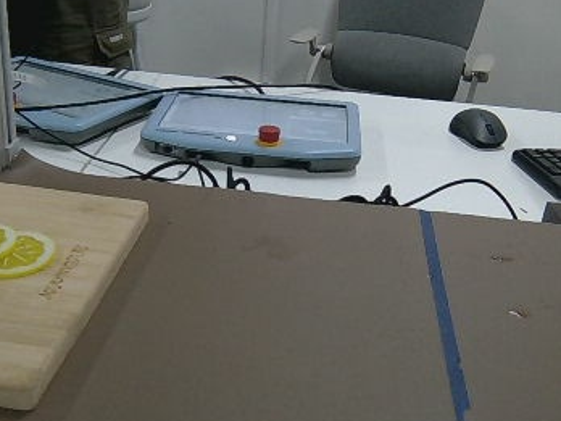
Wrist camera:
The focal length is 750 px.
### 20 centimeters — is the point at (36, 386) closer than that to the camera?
no

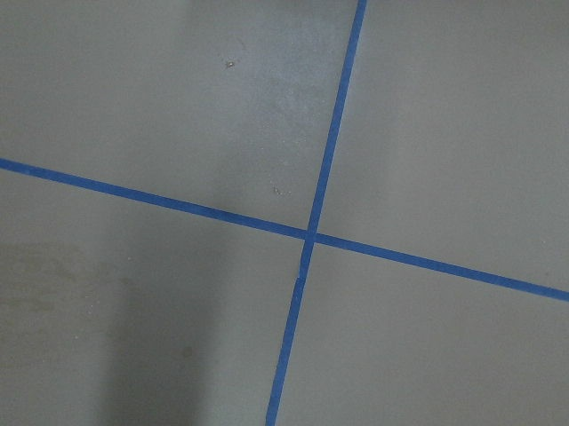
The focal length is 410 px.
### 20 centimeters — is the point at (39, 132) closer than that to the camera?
no

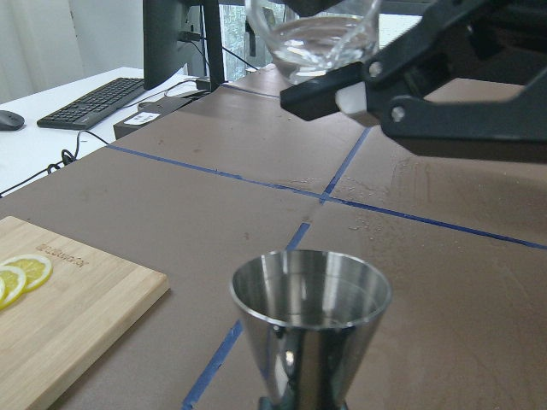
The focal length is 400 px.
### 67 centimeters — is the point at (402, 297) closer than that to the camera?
yes

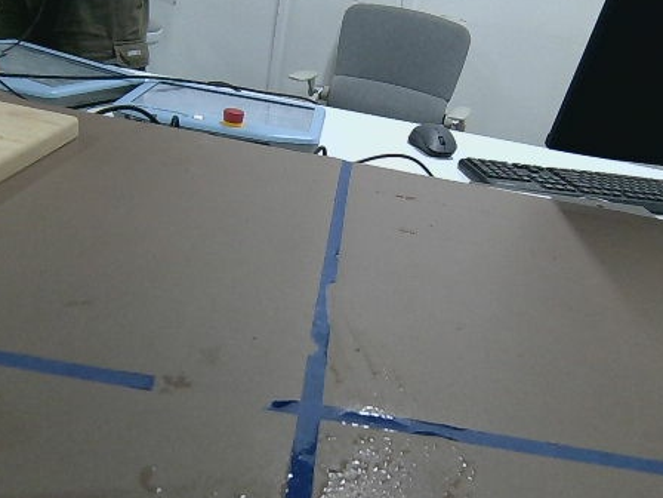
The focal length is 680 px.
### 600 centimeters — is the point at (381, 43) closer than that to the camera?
yes

